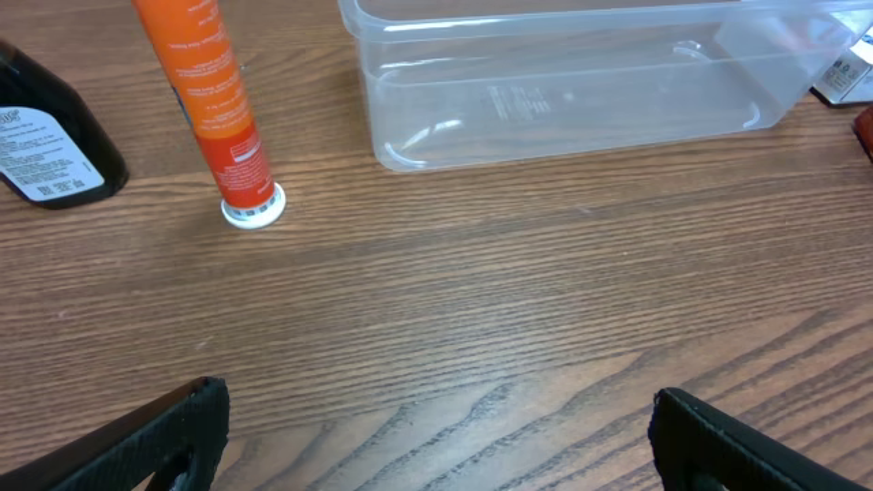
(1) Position of the orange tube w.r.t. the fingertips, camera axes x right, y up, z backward, in m.
Solution: -0.089, 0.113, -0.060
(2) Output the position of the small dark bottle minus the position of the fingertips, along camera axes x right, y up, z backward, in m.
Solution: -0.191, 0.077, -0.128
